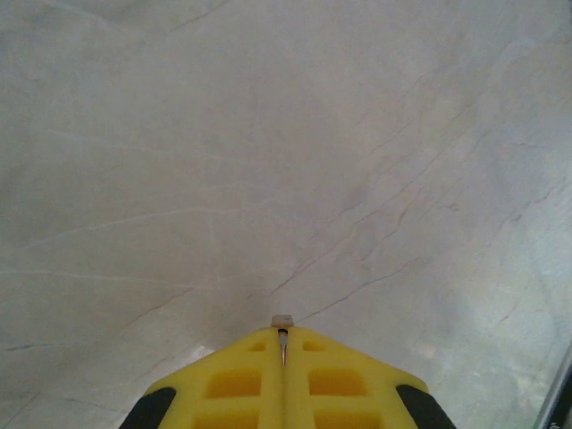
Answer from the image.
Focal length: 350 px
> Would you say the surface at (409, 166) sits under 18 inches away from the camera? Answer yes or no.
Yes
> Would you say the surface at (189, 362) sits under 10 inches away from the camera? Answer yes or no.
Yes
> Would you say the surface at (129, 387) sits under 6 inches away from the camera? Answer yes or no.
Yes
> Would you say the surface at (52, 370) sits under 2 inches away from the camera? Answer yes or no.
No
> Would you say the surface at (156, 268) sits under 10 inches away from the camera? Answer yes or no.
Yes
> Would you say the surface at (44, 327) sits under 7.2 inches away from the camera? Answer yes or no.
Yes
